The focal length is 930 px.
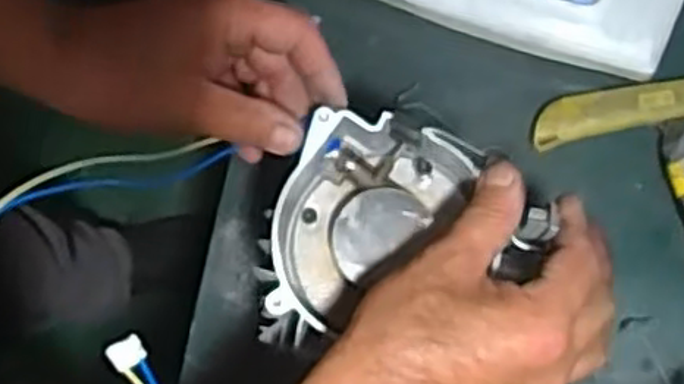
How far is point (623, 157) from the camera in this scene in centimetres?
64.9

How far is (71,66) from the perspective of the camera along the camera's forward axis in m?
0.436

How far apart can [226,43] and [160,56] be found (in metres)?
0.032

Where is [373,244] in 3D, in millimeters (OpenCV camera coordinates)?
(15, 26, 455)

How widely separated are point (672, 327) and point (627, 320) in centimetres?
3.1

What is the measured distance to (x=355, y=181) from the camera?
479 mm

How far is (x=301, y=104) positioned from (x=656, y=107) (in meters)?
0.283

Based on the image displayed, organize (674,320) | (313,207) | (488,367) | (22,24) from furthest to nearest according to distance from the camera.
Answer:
(674,320)
(313,207)
(22,24)
(488,367)

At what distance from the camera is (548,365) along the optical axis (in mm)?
389

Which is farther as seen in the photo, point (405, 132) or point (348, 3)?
point (348, 3)

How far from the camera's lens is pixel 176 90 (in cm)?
44.9

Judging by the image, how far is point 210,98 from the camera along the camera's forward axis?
1.492 ft

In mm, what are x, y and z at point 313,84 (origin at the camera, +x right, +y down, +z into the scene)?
(-15, -55, 473)

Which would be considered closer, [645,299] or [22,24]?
[22,24]

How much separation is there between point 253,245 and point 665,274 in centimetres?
28.8

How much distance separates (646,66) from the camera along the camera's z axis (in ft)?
2.096

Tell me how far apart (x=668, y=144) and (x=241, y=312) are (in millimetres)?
318

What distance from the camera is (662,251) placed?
0.635 metres

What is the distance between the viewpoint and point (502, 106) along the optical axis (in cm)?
67.3

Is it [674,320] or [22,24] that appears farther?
[674,320]

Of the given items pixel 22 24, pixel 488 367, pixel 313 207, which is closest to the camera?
pixel 488 367

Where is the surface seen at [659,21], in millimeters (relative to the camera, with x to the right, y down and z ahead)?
(220, -119, 633)

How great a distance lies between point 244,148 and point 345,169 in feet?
0.194
